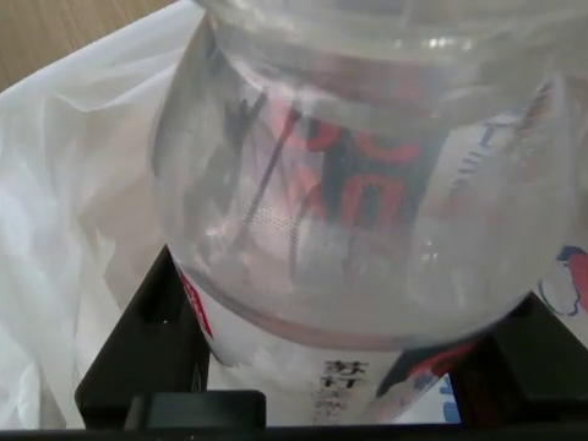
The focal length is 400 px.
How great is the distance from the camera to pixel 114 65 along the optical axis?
130mm

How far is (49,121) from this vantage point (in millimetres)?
128

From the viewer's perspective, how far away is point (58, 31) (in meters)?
0.30

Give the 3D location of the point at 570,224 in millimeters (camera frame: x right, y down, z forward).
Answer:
(147, 2, 216)

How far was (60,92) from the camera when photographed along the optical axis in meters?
0.13

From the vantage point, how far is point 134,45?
5.10 inches

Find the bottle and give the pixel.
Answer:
(380, 208)

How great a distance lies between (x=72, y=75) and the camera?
128 millimetres

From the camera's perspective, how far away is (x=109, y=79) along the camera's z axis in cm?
13.0

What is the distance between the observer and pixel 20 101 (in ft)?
0.41

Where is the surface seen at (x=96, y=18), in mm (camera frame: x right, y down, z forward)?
(-154, -157, 303)
